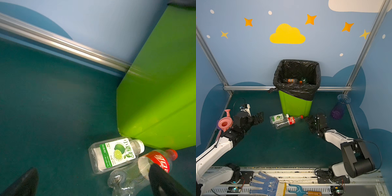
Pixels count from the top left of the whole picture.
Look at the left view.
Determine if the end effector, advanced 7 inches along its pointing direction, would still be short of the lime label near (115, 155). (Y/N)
N.
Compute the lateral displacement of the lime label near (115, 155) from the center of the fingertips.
Right by 2.3 inches.
